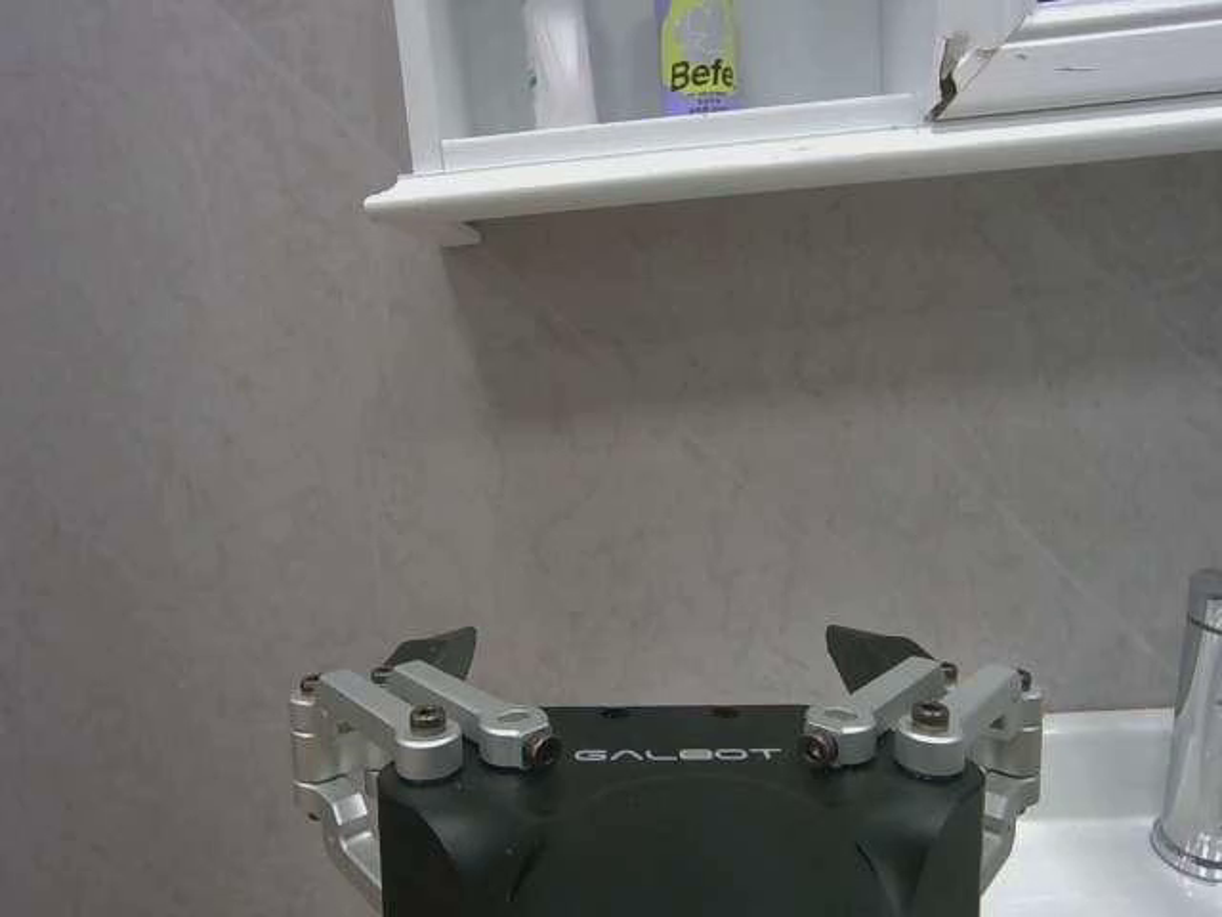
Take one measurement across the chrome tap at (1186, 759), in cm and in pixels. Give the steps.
True span ≈ 16.1 cm
Edge pixels: (1186, 625), (1186, 874)
Span in pixels = 874 - 625 = 249 px
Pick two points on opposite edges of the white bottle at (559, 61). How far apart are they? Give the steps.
True span ≈ 3.4 cm
Edge pixels: (530, 65), (589, 58)
Span in pixels = √((589 - 530)² + (65 - 58)²) = 59 px
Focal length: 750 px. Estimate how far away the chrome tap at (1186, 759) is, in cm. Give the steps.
Distance from the camera = focal length × true span / span in pixels = 750 × 16.1 / 249 = 48.5 cm
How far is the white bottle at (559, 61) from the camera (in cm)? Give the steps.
Distance from the camera = focal length × true span / span in pixels = 750 × 3.4 / 59 = 43.2 cm
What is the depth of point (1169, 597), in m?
0.52
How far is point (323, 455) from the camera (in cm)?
55.2
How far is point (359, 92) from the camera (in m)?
0.51
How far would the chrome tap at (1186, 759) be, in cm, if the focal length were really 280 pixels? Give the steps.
Distance from the camera = focal length × true span / span in pixels = 280 × 16.1 / 249 = 18.1 cm
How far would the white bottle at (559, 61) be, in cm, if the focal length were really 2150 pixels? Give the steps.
Distance from the camera = focal length × true span / span in pixels = 2150 × 3.4 / 59 = 123.9 cm
